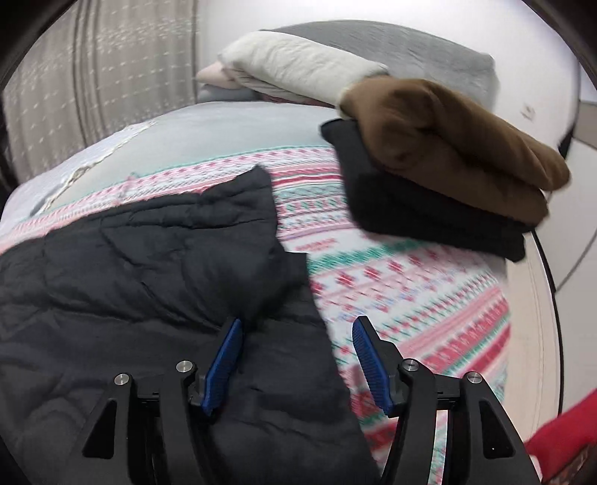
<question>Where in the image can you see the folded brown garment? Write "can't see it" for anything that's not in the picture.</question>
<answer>(447, 141)</answer>
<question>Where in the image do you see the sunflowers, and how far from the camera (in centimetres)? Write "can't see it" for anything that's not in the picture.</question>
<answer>can't see it</answer>
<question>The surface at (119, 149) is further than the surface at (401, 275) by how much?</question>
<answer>35.5 centimetres.</answer>
